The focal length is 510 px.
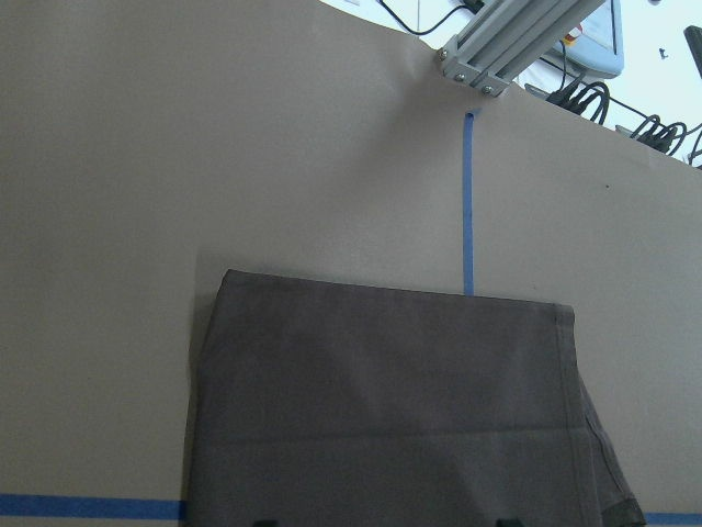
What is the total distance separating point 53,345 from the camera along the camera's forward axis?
0.928 ft

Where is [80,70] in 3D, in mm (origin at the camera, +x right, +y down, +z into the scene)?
(-178, -128, 334)

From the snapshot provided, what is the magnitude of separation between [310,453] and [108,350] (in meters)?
0.138

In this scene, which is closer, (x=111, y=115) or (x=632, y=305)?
(x=111, y=115)

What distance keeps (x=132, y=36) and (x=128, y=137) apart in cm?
7.9

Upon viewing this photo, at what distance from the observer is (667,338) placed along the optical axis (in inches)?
20.45

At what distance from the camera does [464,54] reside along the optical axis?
45.5cm

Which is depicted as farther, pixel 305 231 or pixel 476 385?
pixel 476 385

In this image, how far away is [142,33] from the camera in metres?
0.361

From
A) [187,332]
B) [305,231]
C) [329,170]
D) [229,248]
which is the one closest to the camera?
[187,332]

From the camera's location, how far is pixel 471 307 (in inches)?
16.51

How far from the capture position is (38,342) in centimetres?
28.0

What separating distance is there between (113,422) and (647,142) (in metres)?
0.754

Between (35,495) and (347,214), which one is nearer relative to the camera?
(35,495)

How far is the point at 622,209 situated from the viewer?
21.61 inches

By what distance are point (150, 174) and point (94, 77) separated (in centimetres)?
7.5

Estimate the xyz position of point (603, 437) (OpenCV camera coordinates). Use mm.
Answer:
(218, 148, 440)

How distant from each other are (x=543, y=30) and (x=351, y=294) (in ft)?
0.887

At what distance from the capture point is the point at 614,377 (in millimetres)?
468

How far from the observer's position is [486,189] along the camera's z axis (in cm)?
46.7

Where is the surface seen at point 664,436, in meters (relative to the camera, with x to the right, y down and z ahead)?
(0.293, 0.159, 0.476)

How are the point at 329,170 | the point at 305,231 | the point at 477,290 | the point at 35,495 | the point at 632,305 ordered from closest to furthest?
the point at 35,495 < the point at 305,231 < the point at 329,170 < the point at 477,290 < the point at 632,305

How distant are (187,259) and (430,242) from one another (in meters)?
0.195
